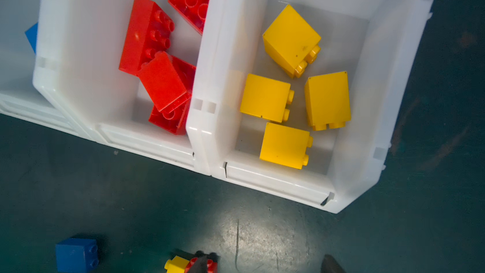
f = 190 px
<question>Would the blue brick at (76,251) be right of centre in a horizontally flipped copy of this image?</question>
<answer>yes</answer>
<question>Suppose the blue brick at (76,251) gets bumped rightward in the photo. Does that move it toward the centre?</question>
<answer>yes</answer>
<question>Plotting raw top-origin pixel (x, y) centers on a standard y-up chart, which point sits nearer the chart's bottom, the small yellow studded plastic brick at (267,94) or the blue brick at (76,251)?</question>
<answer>the small yellow studded plastic brick</answer>
